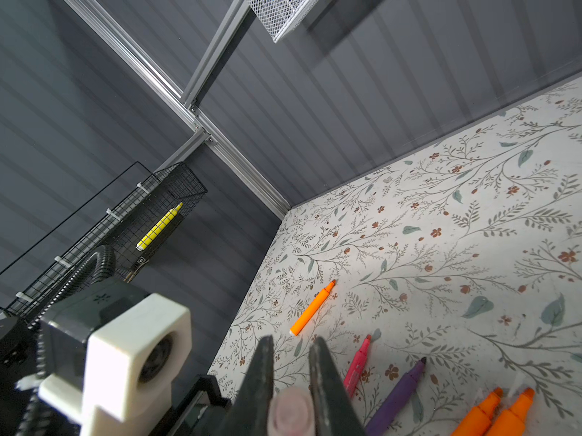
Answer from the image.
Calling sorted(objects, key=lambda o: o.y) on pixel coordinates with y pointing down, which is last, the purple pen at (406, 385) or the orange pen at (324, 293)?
the purple pen
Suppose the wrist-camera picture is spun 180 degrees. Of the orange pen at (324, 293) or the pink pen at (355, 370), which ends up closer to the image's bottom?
the orange pen
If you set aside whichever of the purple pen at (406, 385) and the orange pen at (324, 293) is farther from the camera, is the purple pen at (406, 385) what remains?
yes
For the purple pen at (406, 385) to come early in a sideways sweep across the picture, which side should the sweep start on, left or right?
right
